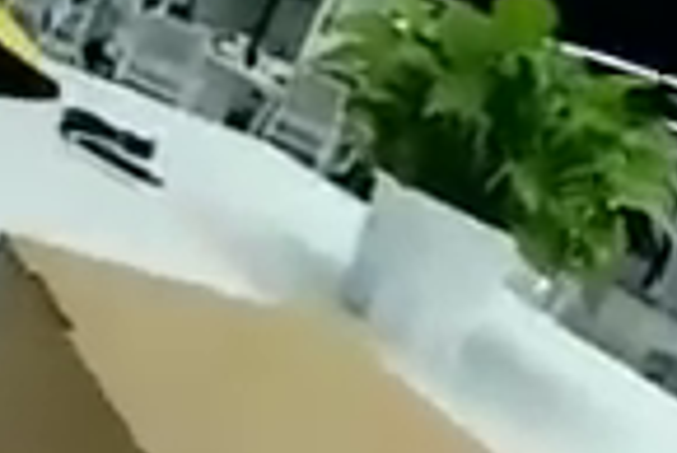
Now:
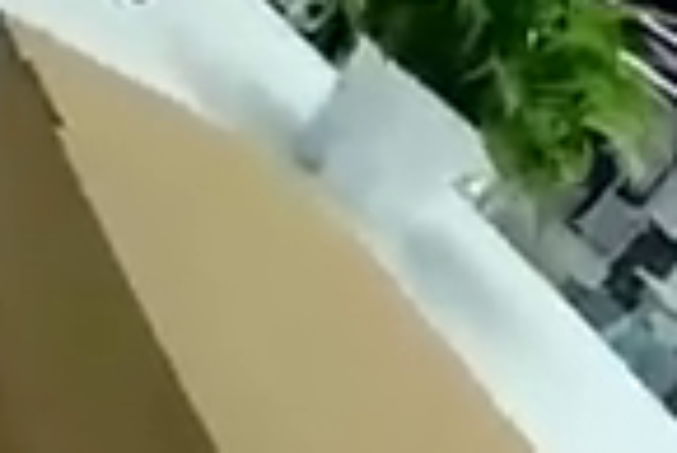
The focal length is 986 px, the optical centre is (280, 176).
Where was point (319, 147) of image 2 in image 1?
[364, 287]
